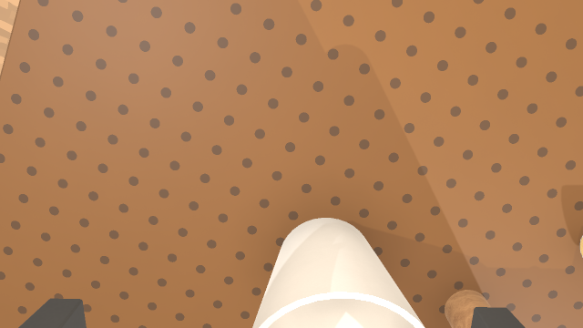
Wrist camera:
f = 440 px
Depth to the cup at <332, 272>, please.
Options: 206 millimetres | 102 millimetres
206 millimetres
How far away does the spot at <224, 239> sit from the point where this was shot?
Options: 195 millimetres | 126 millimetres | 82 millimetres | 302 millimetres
302 millimetres
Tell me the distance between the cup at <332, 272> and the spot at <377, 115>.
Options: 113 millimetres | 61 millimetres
113 millimetres
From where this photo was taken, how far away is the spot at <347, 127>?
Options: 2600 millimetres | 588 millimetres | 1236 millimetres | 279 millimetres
279 millimetres
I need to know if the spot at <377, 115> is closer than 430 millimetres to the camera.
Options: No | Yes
Yes
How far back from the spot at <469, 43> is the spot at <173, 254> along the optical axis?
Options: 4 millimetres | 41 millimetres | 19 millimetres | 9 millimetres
41 millimetres
